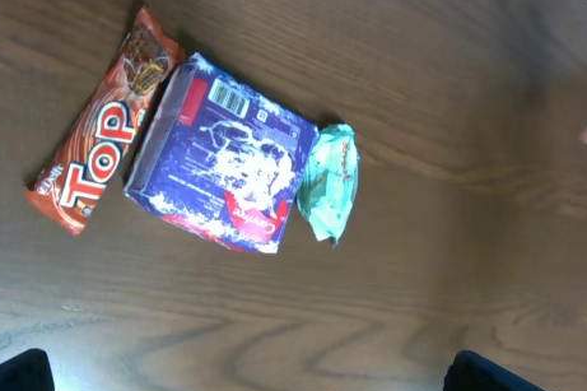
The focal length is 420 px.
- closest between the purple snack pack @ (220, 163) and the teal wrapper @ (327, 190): purple snack pack
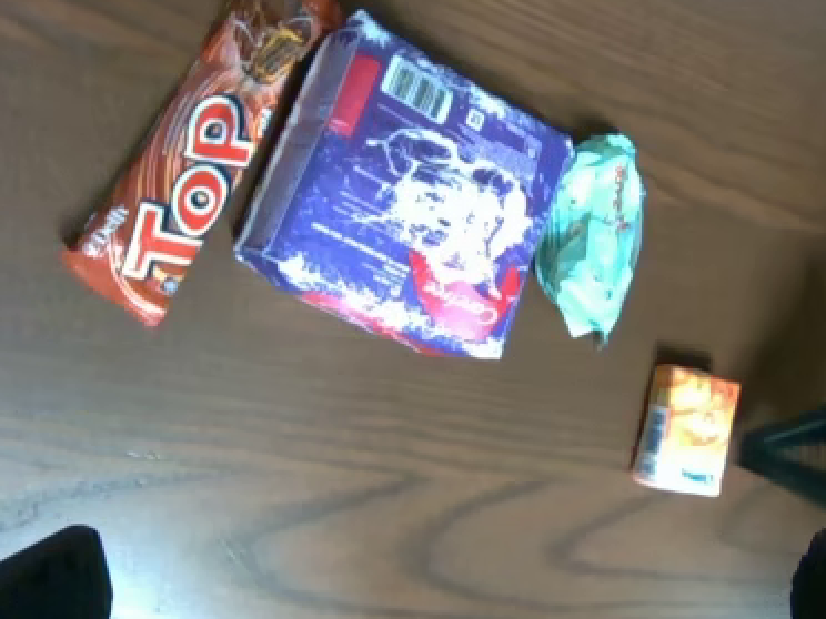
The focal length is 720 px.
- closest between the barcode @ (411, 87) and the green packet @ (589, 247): barcode
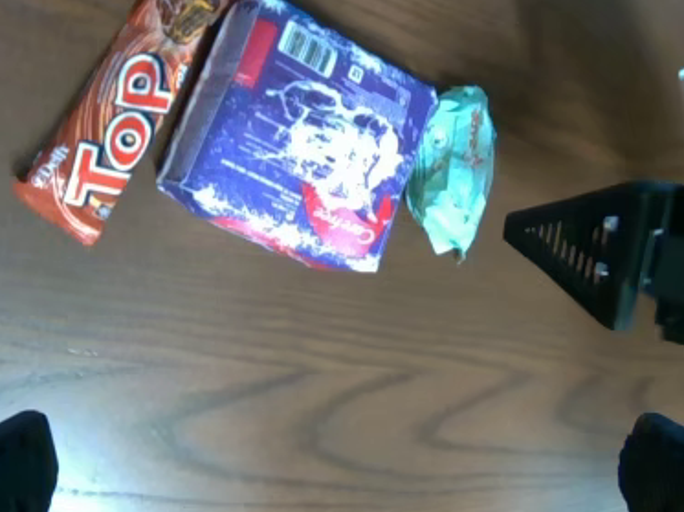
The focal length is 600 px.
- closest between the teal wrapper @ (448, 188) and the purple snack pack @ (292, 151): purple snack pack
